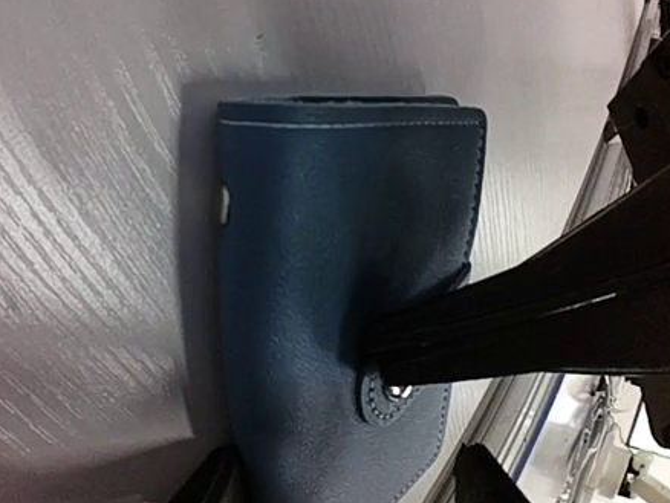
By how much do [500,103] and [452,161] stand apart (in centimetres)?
7.7

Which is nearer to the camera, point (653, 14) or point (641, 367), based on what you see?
point (641, 367)

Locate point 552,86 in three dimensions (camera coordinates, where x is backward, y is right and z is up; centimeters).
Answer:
(-22.0, 10.2, 7.6)

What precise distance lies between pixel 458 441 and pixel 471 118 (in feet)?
0.541

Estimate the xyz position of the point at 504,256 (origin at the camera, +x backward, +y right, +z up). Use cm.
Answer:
(-20.8, 7.0, -0.3)

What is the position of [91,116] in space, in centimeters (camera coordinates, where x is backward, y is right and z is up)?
(-6.3, -3.3, 1.8)

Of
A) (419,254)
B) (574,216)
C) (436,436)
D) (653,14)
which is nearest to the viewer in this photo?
(419,254)

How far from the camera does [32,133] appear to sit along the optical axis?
0.058 meters

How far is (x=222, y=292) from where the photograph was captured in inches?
3.36

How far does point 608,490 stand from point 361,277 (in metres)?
1.065

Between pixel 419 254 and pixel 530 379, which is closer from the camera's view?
pixel 419 254

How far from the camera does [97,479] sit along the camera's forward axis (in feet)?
0.251

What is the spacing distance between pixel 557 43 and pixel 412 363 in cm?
19.3

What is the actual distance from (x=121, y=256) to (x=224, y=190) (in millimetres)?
20

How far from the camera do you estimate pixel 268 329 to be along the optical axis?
84 mm

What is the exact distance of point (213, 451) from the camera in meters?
0.093

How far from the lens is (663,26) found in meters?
0.517

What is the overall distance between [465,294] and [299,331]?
3.2 cm

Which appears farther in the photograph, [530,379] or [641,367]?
[530,379]

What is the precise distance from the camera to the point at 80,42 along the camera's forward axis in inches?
2.32

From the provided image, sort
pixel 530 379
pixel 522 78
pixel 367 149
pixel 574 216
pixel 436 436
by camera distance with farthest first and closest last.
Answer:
pixel 574 216 → pixel 530 379 → pixel 522 78 → pixel 436 436 → pixel 367 149

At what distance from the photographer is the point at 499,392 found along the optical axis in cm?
25.6

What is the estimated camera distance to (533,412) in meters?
0.283
